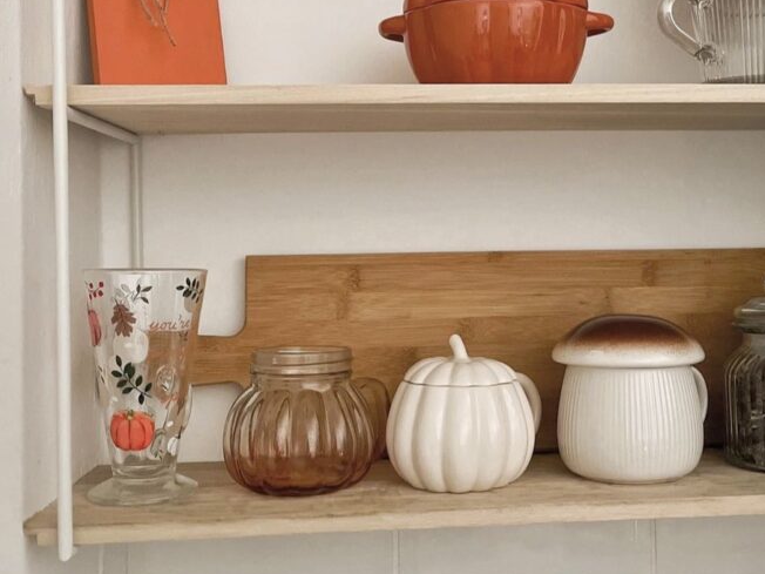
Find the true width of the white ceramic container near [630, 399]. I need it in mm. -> 96 mm, roughly.
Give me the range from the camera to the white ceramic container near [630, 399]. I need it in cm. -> It's 132.1 cm away.
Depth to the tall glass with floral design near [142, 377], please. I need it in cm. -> Estimated at 126.9 cm.
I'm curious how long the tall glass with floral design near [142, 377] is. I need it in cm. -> 14.5 cm or so.
